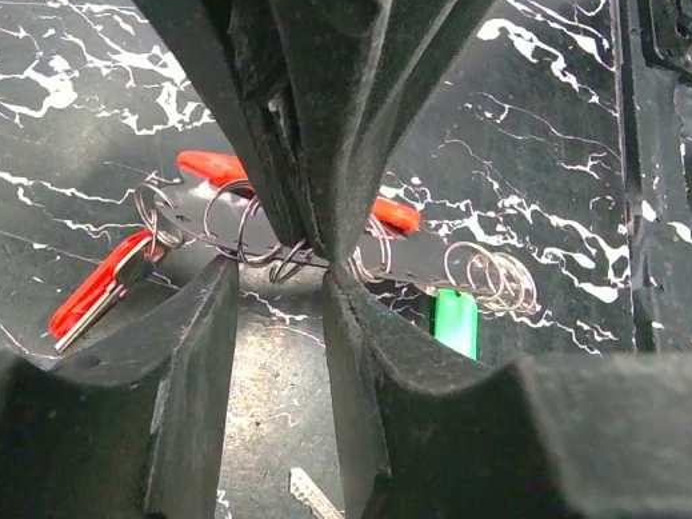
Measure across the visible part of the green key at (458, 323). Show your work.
Actual size ~ 2.0 cm
Edge pixels: (433, 322), (476, 325)
Size in the image = sqrt((476 - 433)**2 + (325 - 322)**2) = 43 px
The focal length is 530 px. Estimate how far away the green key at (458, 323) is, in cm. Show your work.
Depth = focal length * actual size / size in the image = 530 * 2.0 / 43 = 24.7 cm
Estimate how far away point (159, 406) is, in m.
0.059
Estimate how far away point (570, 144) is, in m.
0.314
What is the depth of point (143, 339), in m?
0.087
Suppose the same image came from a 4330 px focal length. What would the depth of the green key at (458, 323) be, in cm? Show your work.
Depth = focal length * actual size / size in the image = 4330 * 2.0 / 43 = 201.4 cm
